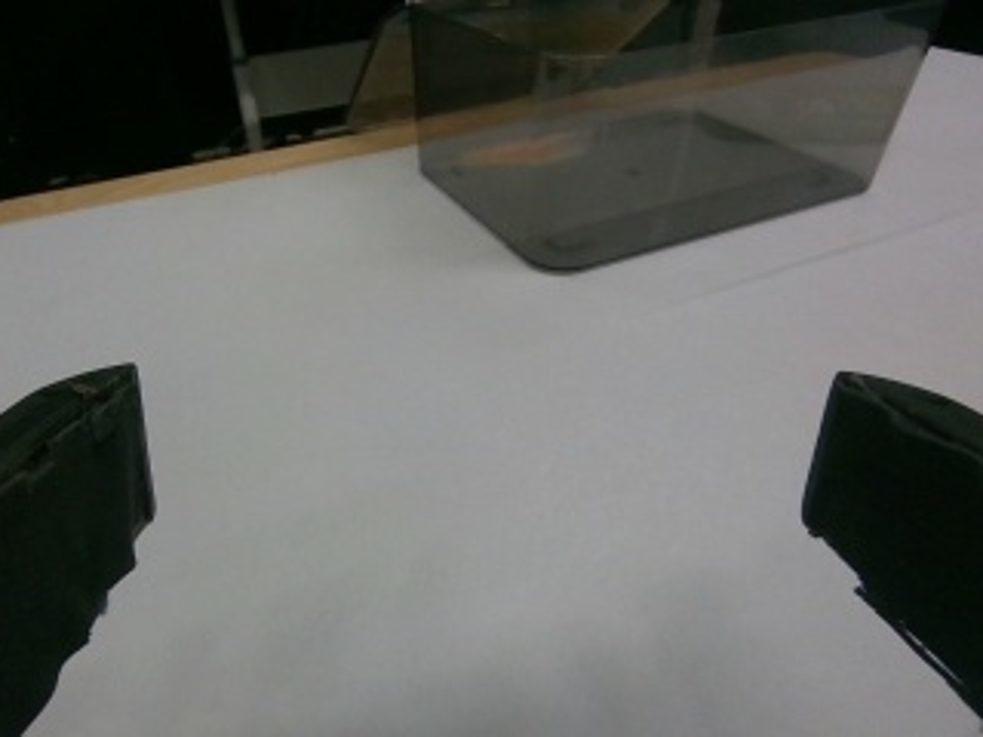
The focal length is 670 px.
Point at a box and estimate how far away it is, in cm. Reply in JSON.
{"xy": [637, 124], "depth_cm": 28.6}
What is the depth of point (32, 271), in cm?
34.7
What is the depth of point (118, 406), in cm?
7.8
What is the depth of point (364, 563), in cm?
19.9
